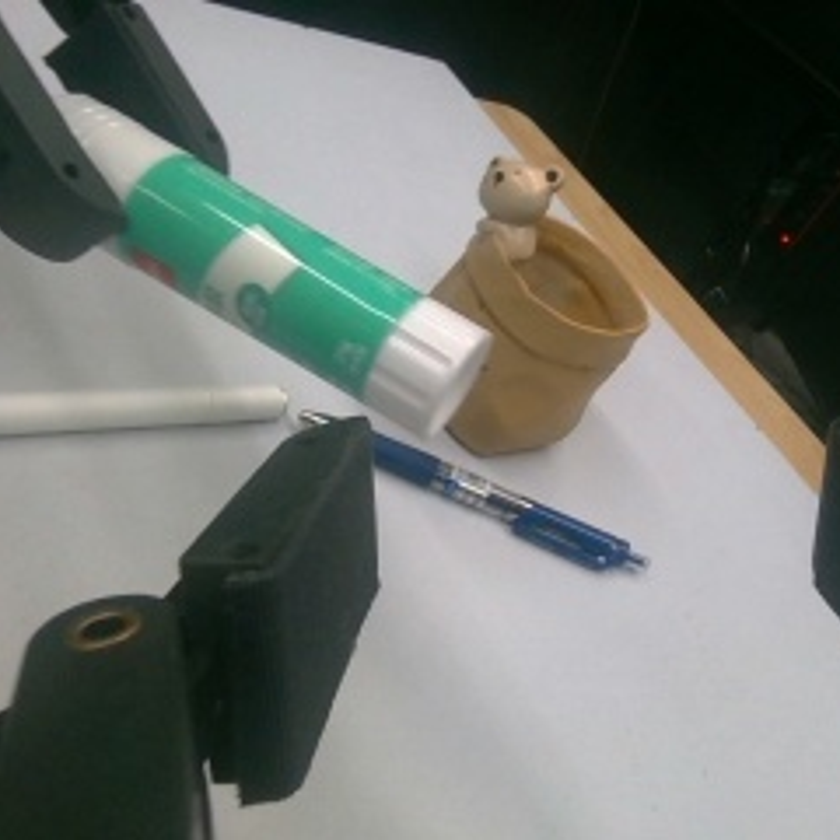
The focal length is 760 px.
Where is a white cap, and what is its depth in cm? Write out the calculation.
Pixel: (435, 351)
Edges: (395, 421), (458, 312)
Apparent size = sqrt((458 - 395)^2 + (421 - 312)^2) = 126 px
Physical size: about 2.4 cm
Depth = focal length * physical size / apparent size = 760 * 2.4 / 126 = 14.5 cm
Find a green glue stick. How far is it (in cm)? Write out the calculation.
Pixel: (383, 341)
Edges: (102, 174), (466, 391)
Apparent size = sqrt((466 - 102)^2 + (391 - 174)^2) = 424 px
Physical size: about 8.0 cm
Depth = focal length * physical size / apparent size = 760 * 8.0 / 424 = 14.3 cm
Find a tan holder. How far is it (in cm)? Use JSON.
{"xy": [568, 351], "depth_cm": 28.0}
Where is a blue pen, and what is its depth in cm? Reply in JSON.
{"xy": [544, 526], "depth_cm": 29.7}
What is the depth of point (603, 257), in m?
0.33
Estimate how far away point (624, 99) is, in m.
1.51
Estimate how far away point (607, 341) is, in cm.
28.0
